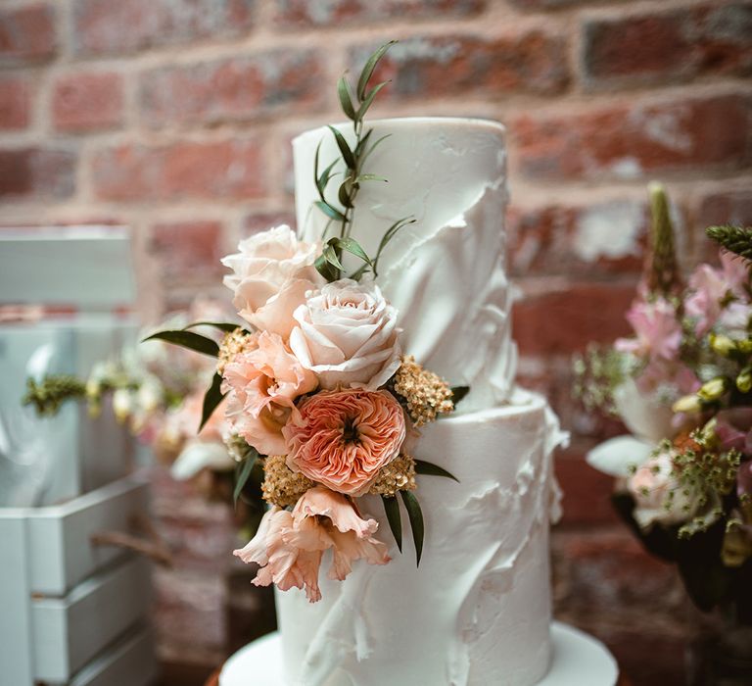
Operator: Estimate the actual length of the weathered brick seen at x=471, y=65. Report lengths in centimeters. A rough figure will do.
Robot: About 21 cm.
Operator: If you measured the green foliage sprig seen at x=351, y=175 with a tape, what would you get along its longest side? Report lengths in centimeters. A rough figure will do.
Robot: About 16 cm.
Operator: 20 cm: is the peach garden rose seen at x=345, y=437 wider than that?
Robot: Nope.
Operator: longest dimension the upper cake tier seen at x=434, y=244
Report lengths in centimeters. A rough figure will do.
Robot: About 22 cm.
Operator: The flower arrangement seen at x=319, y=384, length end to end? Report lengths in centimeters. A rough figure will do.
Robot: About 34 cm.
